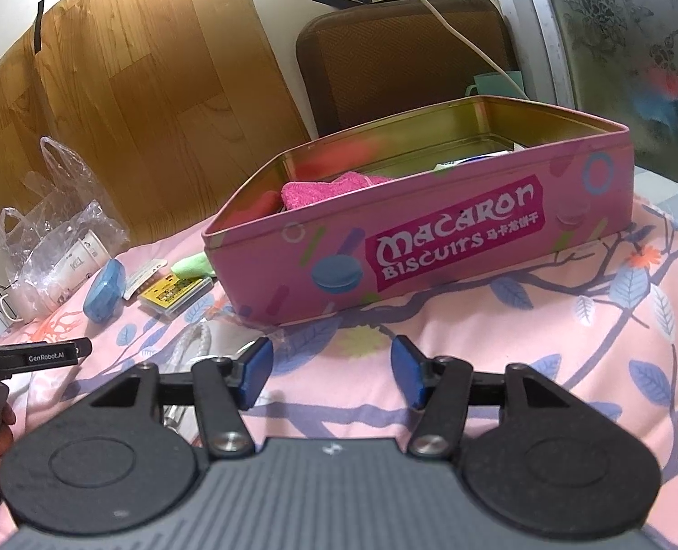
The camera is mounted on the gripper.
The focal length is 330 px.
[request] I want to know how far the tin at pixel (428, 255) is from the camera. Round it. Use a full sentence.
[reply] The tin at pixel (428, 255) is at a depth of 0.19 m.
[request] I'd like the distance from the camera to the point at (243, 321). Round it. Use a full sentence.
[reply] The estimated depth of the point at (243, 321) from the camera is 0.23 m.
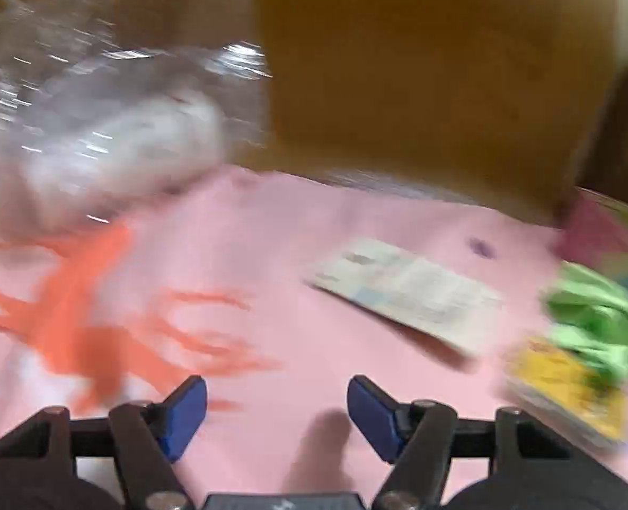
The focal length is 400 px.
[request] I want to know how far the white printed card at pixel (405, 294) is from the camera. Round it. Use a full sentence.
[reply] The white printed card at pixel (405, 294) is at a depth of 0.24 m.
[request] I'd like the distance from the camera to the wooden headboard at pixel (422, 61). Round it. Use a full sentence.
[reply] The estimated depth of the wooden headboard at pixel (422, 61) from the camera is 0.33 m.
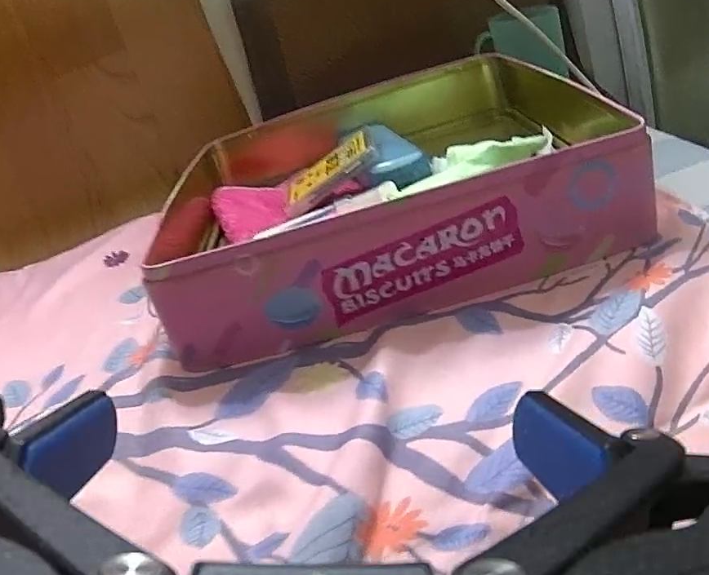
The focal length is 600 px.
[request] I want to know how far the teal cup at pixel (525, 33) is from the camera. Round it. Use a full sentence.
[reply] The teal cup at pixel (525, 33) is at a depth of 0.59 m.
[request] I'd like the distance from the camera to the tin at pixel (407, 274). Round it. Use a full sentence.
[reply] The estimated depth of the tin at pixel (407, 274) from the camera is 0.33 m.
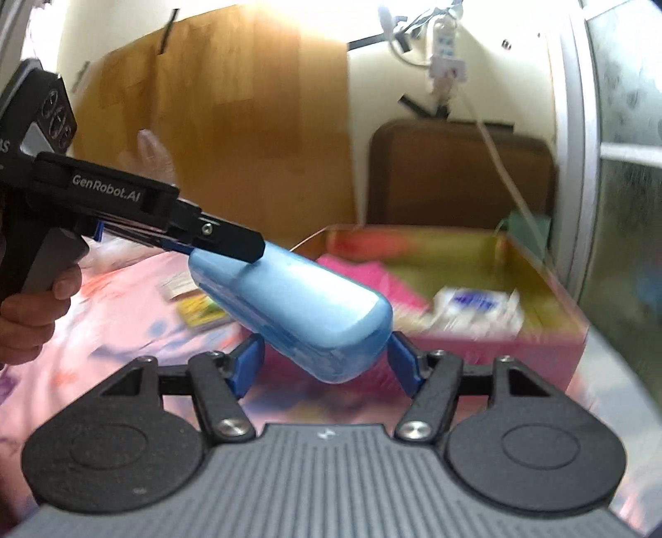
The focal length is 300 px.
[request] I want to know how far the yellow pack at pixel (199, 311) is from the camera. Round it. Use a full sentence.
[reply] The yellow pack at pixel (199, 311) is at a depth of 0.38 m.
[request] I'd like the distance from the camera to the point at (433, 226). Round it. Use a full sentence.
[reply] The estimated depth of the point at (433, 226) from the camera is 0.54 m.
